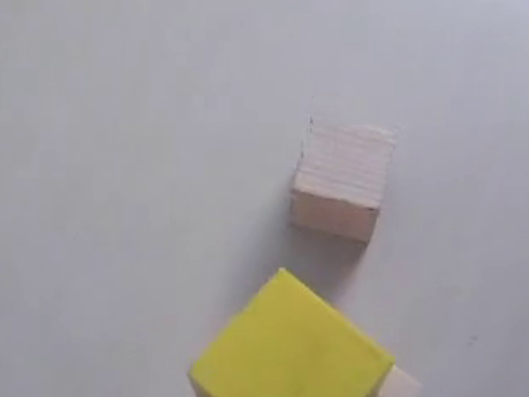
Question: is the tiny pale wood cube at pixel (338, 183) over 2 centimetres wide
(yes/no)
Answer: yes

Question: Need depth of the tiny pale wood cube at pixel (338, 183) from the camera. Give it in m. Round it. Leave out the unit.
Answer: 0.47

